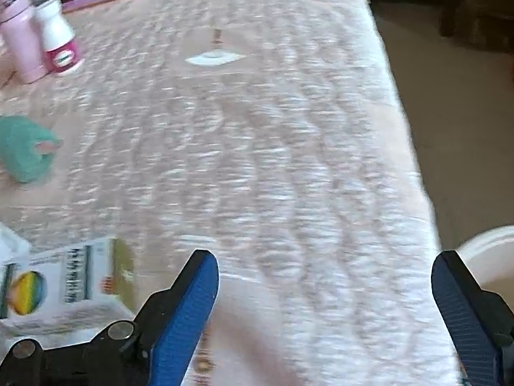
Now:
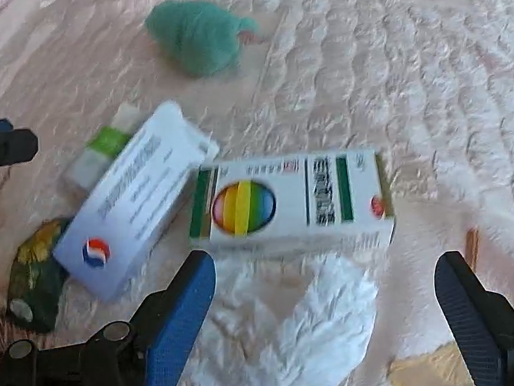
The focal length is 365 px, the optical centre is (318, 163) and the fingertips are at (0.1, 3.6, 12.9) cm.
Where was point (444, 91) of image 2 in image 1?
[205, 164]
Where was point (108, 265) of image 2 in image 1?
out of view
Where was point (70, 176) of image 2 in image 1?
out of view
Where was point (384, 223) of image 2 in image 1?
[112, 298]
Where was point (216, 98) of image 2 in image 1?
[34, 200]
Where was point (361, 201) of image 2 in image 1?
[97, 281]
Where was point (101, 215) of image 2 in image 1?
out of view
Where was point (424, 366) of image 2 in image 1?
out of view
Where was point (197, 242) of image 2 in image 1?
[6, 323]
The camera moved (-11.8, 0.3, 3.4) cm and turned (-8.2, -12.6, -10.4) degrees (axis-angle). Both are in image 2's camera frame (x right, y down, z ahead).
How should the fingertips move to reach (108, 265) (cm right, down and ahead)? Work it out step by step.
Match in image 1: out of view, so can't triangulate
Depth ~ 17.3 cm
Right of the camera ~ -11.7 cm
Down from the camera ~ 5.7 cm
Offset = (right, down, depth) - fingertips = (-11.7, 5.7, 17.3) - (0.1, 3.6, 12.9) = (-11.8, 2.1, 4.4) cm
Between the fingers? no
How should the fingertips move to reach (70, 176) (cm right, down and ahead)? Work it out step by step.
Match in image 1: out of view, so can't triangulate
Depth ~ 21.3 cm
Right of the camera ~ -17.4 cm
Down from the camera ~ 0.9 cm
Offset = (right, down, depth) - fingertips = (-17.4, 0.9, 21.3) - (0.1, 3.6, 12.9) = (-17.5, -2.7, 8.4) cm
Between the fingers? no
